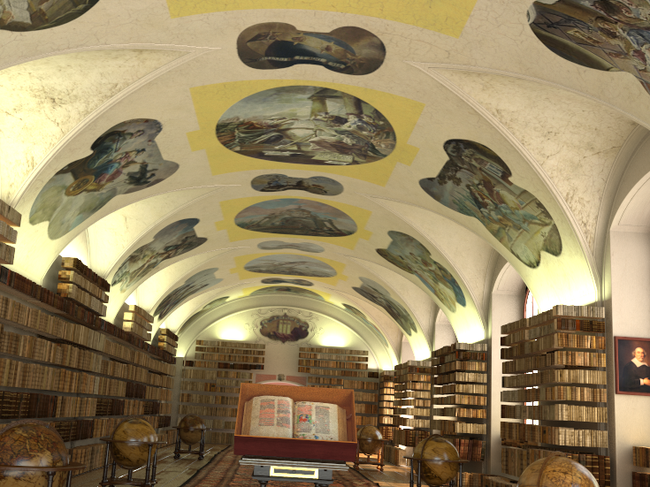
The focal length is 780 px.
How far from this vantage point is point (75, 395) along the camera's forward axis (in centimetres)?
2102

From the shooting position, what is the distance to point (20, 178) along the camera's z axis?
13889mm

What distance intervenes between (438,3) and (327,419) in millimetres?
5992

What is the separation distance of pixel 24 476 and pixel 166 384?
2645 cm

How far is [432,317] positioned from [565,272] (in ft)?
47.1

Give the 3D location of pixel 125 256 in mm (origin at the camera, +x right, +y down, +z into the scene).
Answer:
(-5609, 371, 21835)

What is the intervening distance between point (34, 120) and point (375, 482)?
13011 mm

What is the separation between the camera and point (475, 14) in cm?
1084

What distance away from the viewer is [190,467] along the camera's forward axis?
22.0 meters

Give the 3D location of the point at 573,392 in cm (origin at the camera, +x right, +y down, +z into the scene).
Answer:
(429, 258, 1374)

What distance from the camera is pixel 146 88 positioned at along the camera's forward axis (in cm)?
1336

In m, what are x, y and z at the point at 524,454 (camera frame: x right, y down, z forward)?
(3.88, 4.11, 15.44)

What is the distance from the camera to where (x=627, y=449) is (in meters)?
13.6

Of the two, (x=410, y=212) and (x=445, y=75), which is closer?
(x=445, y=75)

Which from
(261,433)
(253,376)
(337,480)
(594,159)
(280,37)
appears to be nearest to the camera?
(261,433)

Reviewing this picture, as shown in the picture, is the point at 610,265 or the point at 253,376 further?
the point at 253,376

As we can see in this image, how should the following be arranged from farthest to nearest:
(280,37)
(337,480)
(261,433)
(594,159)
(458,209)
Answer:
(337,480)
(458,209)
(594,159)
(280,37)
(261,433)

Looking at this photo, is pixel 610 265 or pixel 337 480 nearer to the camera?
pixel 610 265

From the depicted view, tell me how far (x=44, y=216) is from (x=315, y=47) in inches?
261

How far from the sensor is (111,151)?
15218mm

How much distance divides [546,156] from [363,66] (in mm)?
3642

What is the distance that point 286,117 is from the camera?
1579 cm

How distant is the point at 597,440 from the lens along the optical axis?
44.6ft
